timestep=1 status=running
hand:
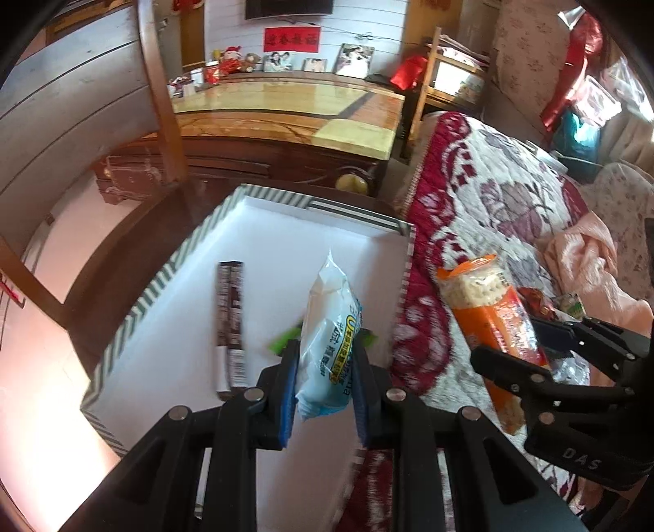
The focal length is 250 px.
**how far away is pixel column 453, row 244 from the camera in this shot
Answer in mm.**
329 millimetres

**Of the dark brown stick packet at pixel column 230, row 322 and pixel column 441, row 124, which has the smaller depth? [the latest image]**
the dark brown stick packet at pixel column 230, row 322

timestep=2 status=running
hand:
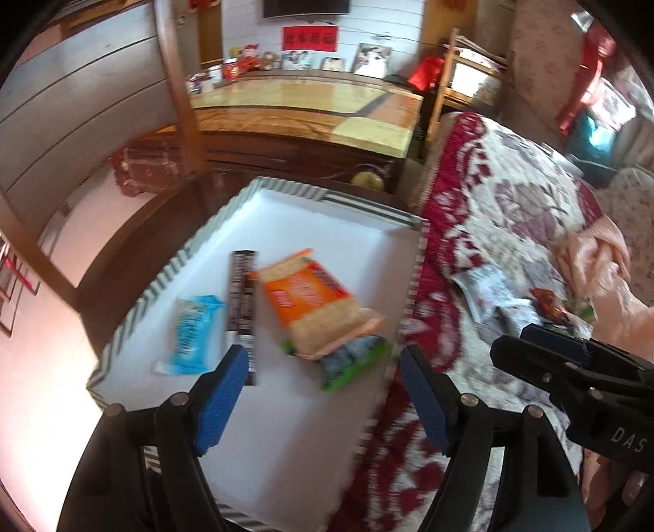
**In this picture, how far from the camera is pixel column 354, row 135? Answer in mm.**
467 millimetres

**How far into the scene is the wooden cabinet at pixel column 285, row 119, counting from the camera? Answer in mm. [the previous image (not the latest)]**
529 millimetres

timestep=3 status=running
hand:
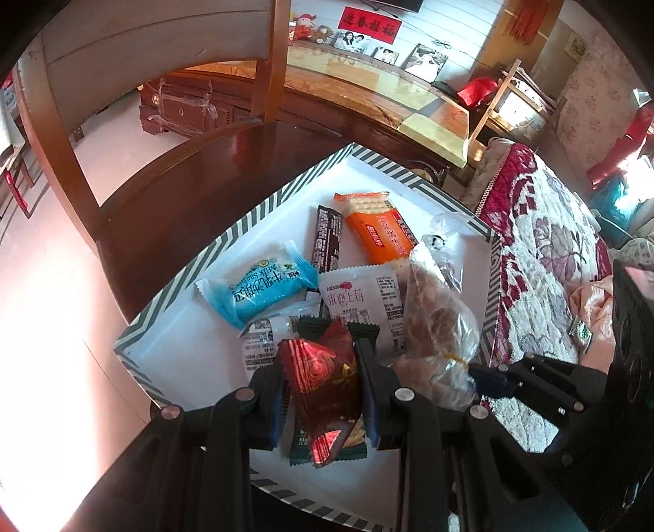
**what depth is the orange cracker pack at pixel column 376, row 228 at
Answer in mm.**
225 millimetres

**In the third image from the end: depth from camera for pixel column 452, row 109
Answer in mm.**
1003 millimetres

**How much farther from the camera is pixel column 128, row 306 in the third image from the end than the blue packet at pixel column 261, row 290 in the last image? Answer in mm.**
58 millimetres

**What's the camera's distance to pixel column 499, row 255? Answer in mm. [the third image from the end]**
327 millimetres

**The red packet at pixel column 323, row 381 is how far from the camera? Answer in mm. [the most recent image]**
84 millimetres

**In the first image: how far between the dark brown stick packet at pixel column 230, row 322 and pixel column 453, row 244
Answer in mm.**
311 millimetres

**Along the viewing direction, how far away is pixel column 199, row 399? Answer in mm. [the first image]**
176 millimetres

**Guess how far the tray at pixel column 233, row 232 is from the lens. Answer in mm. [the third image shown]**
176 millimetres

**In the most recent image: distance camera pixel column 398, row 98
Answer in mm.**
557 millimetres

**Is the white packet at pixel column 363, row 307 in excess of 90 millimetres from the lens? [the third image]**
yes

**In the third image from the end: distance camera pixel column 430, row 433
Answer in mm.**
58 millimetres

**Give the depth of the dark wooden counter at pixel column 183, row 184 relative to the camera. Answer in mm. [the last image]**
237 millimetres

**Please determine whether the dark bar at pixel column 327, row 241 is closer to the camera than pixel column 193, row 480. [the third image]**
no

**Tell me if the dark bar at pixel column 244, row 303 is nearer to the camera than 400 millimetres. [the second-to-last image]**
yes

